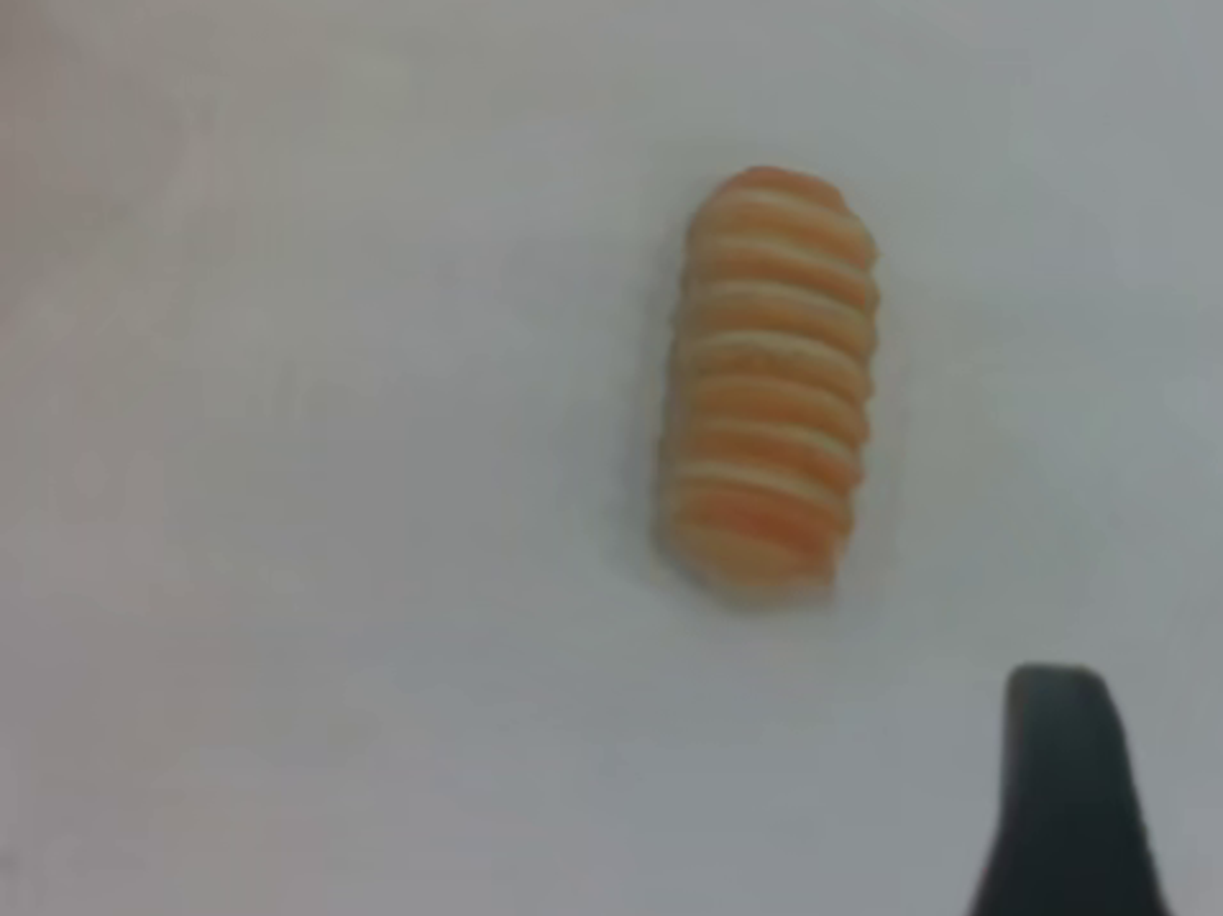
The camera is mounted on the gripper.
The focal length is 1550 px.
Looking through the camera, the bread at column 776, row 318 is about 46.7 cm away.
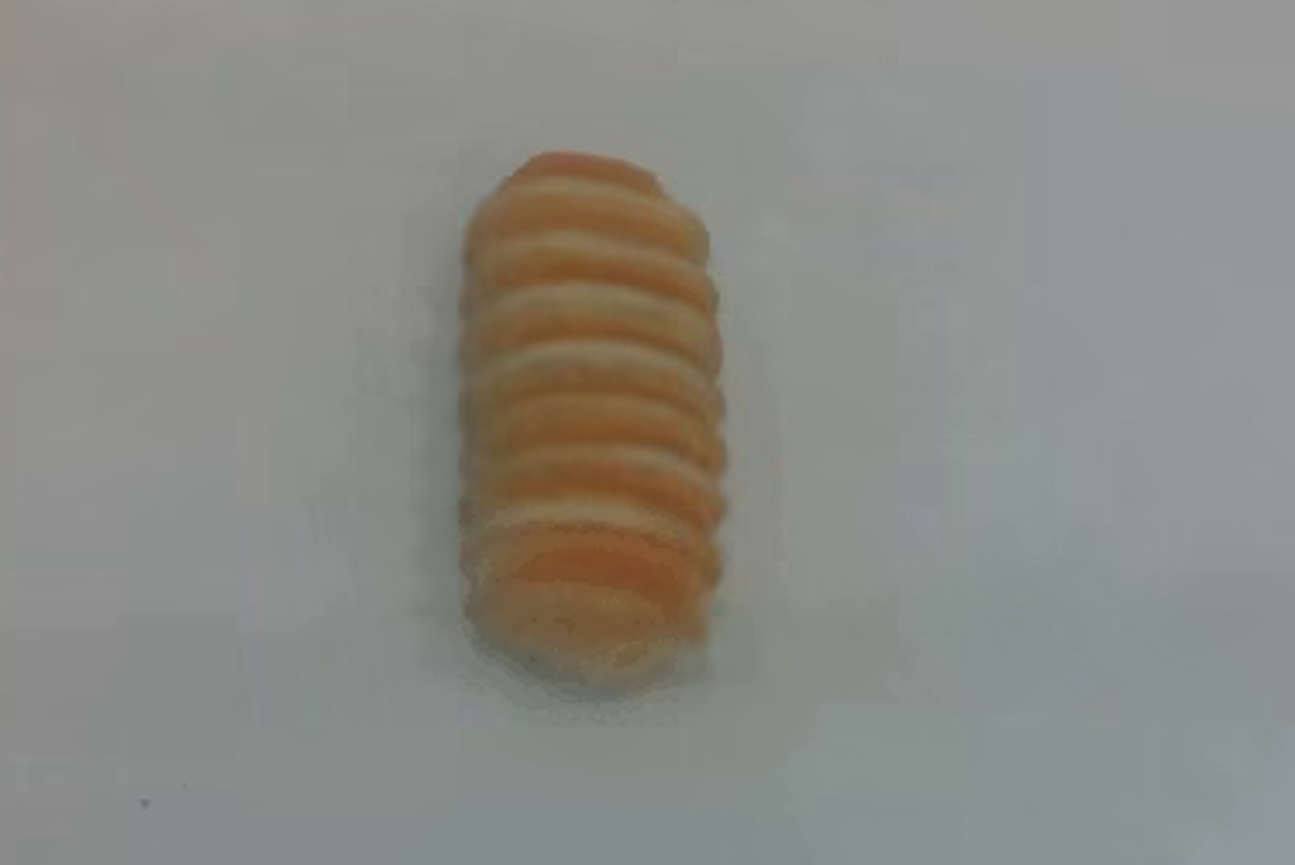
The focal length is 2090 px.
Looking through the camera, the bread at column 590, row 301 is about 49.4 cm away.
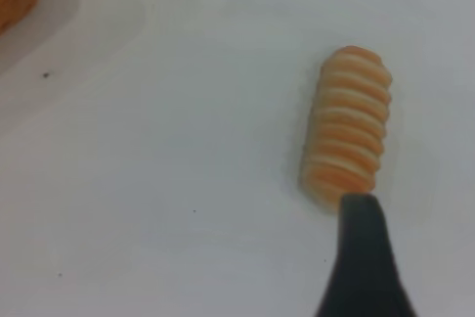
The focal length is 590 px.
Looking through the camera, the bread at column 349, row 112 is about 46.5 cm away.
